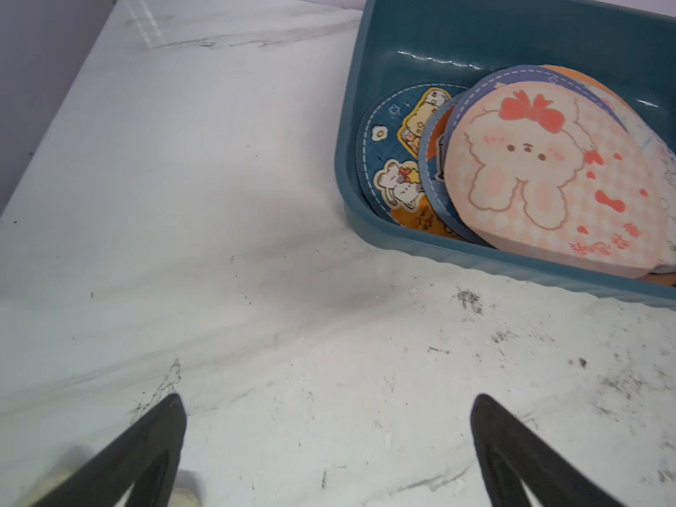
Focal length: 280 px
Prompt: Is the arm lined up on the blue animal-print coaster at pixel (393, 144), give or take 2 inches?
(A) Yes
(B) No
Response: (B)

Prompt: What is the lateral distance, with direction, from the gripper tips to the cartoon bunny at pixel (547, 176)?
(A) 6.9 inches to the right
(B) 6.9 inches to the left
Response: (A)

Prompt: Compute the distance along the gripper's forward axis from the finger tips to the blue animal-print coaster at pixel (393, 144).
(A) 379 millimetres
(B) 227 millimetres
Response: (B)

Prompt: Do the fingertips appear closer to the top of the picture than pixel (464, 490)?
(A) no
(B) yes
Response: (B)

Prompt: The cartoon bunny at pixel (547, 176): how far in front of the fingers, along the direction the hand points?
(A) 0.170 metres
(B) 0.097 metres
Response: (A)

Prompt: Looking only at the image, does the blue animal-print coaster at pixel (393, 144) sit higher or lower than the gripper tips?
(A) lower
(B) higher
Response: (B)

